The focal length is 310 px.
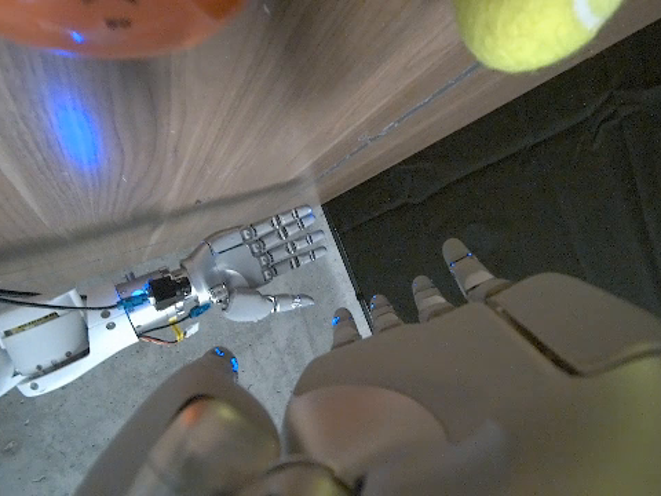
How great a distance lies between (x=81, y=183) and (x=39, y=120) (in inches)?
3.86

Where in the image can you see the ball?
(530,32)

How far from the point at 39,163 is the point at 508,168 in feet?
2.00

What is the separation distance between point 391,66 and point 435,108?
176 mm

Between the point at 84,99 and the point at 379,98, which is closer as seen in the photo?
the point at 84,99

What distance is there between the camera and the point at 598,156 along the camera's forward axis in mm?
432

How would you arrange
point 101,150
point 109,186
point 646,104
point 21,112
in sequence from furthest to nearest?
point 646,104 → point 109,186 → point 101,150 → point 21,112

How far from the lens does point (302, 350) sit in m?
1.08

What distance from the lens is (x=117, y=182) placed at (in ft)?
0.88

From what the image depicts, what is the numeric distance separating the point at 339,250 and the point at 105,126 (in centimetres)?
88.5

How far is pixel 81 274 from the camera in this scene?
2.124 ft

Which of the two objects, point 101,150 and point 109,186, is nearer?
point 101,150

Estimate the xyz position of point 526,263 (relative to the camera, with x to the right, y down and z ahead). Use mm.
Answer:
(375, 28, 560)

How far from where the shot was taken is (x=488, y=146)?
55.8 cm

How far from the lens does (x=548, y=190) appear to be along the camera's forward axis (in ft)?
1.63

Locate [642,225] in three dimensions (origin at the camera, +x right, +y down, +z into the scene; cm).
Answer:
(44.9, -3.0, 41.2)

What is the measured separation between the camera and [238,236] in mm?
453

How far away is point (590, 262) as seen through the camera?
0.48m
